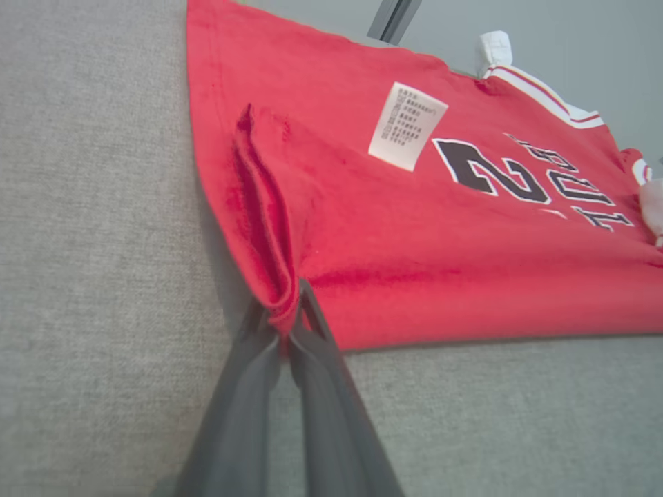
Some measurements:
Find out if the point at (643, 251) is farther than 0.1 m from the camera

yes

How far does the point at (439, 404) lie from the point of view of this shot? Round it.

around 0.12 m

Report the depth value at the point at (135, 416). Round it.

around 0.08 m

Q: distance between the point at (643, 251) and the point at (135, 416)? Round it.

around 0.26 m

Which of the point at (64, 425) or the point at (156, 202) is the shorter distance from the camera?

the point at (64, 425)

need distance the point at (156, 202) to the point at (577, 436)
Round it.

around 0.18 m

